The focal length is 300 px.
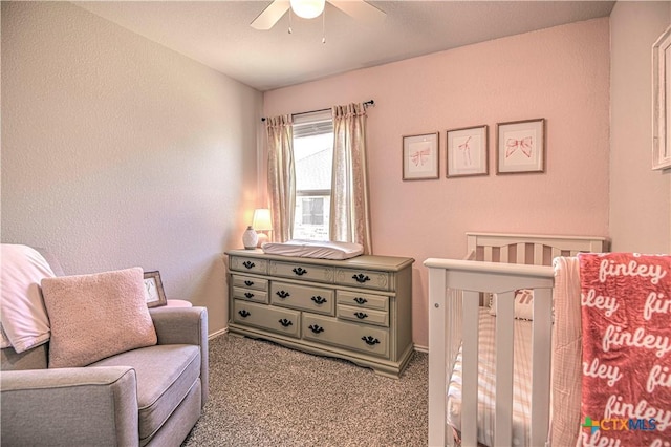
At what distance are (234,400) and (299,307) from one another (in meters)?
0.85

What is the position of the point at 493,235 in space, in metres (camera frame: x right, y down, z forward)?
(1.19, 0.09, 2.25)

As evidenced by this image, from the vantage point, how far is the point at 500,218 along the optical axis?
230cm

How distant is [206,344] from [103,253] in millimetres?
1030

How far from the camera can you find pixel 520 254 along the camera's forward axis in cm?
218

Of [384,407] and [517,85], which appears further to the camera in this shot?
[517,85]

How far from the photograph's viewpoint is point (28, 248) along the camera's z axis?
1544 mm

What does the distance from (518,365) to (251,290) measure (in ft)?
7.20

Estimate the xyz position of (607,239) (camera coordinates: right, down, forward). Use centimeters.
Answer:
(179, 11, 196)

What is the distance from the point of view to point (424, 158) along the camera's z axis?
253cm

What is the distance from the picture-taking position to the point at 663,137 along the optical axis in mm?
1207

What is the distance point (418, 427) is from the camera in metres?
1.63

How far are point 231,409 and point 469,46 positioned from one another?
10.1 feet

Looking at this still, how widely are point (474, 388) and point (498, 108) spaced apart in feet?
6.82

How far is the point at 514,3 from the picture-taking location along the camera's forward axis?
1.88 meters

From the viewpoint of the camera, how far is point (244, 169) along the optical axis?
10.4ft

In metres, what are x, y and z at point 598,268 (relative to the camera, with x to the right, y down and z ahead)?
(0.73, 0.12, 0.83)

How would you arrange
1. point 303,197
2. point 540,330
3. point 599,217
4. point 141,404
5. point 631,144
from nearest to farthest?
point 540,330 → point 141,404 → point 631,144 → point 599,217 → point 303,197

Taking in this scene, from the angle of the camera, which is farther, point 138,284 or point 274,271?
point 274,271

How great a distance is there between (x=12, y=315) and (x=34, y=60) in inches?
57.3

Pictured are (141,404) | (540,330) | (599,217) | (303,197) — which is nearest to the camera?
(540,330)

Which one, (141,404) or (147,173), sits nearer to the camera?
(141,404)

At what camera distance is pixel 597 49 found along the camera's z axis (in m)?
1.99
